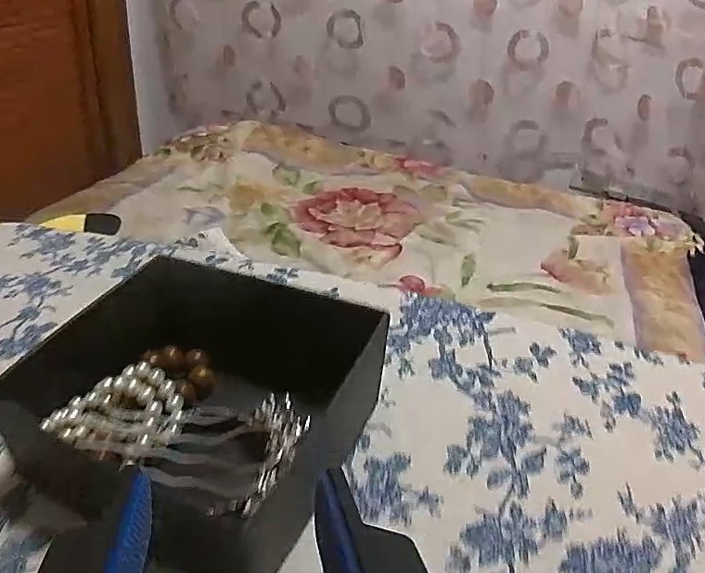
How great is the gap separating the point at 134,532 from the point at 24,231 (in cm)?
43.9

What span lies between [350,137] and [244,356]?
6.418ft

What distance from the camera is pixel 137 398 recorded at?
23.9 cm

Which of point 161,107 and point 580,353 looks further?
point 161,107

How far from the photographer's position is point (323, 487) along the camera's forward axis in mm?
112

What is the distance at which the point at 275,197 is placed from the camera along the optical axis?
1.210 metres

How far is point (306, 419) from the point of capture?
0.268 meters

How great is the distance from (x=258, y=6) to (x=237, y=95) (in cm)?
38.4

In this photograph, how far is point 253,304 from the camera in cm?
27.7

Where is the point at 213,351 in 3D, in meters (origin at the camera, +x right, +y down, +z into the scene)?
(-0.073, 0.034, 0.295)

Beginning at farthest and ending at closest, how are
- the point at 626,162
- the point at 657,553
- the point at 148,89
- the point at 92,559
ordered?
the point at 148,89 → the point at 626,162 → the point at 657,553 → the point at 92,559

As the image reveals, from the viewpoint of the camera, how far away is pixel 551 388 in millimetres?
307

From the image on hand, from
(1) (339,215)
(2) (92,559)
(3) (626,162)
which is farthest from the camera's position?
(3) (626,162)

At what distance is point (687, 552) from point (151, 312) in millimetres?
298

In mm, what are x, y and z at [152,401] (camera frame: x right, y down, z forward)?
(-88, 51, 239)

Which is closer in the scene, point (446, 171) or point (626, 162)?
point (446, 171)

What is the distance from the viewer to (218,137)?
137.8cm

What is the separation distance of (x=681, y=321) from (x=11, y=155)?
1337mm

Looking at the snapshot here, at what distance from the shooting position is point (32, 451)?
19.3 cm

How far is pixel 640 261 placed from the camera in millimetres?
1078

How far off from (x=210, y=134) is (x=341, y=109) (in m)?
0.828

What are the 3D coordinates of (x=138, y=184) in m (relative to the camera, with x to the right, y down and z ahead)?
(-0.450, -0.228, 1.154)

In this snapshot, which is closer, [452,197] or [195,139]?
[452,197]
